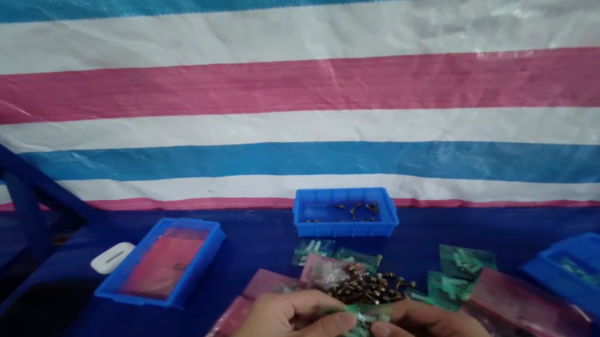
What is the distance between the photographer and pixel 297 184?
412 millimetres

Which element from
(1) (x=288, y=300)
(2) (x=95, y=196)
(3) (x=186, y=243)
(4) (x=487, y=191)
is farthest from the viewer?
(2) (x=95, y=196)

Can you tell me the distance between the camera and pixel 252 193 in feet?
1.40

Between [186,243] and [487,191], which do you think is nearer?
[186,243]

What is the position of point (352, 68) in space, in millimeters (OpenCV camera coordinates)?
(60, -149, 302)

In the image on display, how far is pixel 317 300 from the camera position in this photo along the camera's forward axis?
19.7 cm

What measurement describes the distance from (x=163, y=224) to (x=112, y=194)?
160mm

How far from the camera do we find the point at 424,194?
404 millimetres

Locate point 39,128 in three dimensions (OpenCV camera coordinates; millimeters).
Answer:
(-366, -72, 347)

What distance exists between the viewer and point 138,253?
308 millimetres

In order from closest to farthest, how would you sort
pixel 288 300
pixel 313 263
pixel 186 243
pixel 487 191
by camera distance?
pixel 288 300
pixel 313 263
pixel 186 243
pixel 487 191

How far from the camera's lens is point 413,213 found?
0.43 metres

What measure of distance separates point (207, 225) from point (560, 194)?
0.54 metres

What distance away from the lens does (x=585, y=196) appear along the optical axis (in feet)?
1.24

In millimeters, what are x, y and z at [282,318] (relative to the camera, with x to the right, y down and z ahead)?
(-15, 167, 180)

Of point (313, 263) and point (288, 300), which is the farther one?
point (313, 263)

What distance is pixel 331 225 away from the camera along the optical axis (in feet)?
1.10

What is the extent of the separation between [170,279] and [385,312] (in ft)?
0.84

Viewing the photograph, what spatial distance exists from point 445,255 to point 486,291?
0.220 ft

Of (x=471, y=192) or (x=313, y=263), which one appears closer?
(x=313, y=263)

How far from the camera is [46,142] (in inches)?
14.16

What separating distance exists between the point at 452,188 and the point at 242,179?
344 mm

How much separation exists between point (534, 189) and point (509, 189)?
0.03 m
